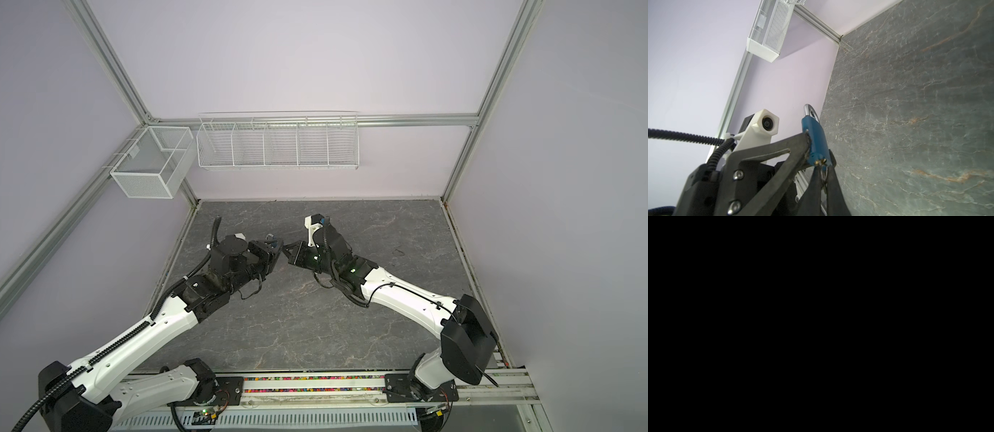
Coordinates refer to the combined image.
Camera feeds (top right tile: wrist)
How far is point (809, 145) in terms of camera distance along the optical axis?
0.091 meters

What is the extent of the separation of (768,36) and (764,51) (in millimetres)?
57

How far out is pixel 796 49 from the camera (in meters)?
0.611

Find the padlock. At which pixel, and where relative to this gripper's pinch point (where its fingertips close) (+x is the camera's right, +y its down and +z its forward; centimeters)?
[815, 140], offset (-0.6, -2.3, 0.6)

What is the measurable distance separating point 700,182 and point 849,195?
1.256 ft

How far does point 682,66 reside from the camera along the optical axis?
417 millimetres

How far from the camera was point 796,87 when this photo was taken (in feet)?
2.031

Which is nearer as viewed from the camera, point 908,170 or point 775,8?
point 908,170

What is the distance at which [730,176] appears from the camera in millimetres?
96

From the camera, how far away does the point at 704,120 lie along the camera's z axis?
45.1cm

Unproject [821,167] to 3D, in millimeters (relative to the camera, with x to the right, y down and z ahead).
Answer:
(-2, 44, 90)

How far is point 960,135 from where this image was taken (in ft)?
0.703

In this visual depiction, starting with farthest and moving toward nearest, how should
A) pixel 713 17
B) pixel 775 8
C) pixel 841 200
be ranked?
1. pixel 713 17
2. pixel 775 8
3. pixel 841 200

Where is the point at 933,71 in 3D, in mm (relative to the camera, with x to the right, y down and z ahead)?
(248, -68, 272)

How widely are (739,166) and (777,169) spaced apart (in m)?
0.052

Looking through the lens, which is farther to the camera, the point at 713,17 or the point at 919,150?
the point at 713,17

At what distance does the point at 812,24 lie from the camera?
25.27 inches

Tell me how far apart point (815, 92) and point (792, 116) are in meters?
0.175
